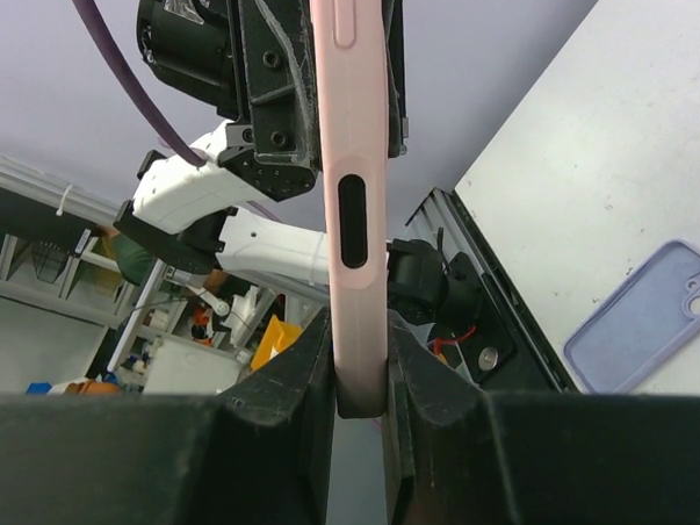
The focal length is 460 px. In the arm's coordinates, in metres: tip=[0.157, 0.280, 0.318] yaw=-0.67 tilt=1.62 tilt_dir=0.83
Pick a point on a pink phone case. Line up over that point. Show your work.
Pink phone case: pixel (346, 9)
Where the gripper would land: right of the image
Gap right in the image ~ 0.078 m (measured in the arm's xy plane; from this camera angle, the point appears left of the landing spot)
Gap up in the image ~ -0.007 m
Image right, in the arm's axes = (cos(yaw), sin(yaw)) = (cos(-0.67), sin(-0.67)) = (0.784, -0.621)
Image up, in the arm's axes = (-sin(yaw), cos(yaw)) = (0.621, 0.784)
Move = gap right * image right + gap up * image up = 0.078 * (0.784, -0.621) + (-0.007) * (0.621, 0.784) = (0.057, -0.054) m
Target = tip + move = (0.157, 0.280) + (0.057, -0.054) = (0.214, 0.226) m
Distance to move = sqrt(0.057**2 + (-0.054)**2) = 0.079 m
Lined up to begin with (within 0.02 m)? 0.079 >= 0.02, so no
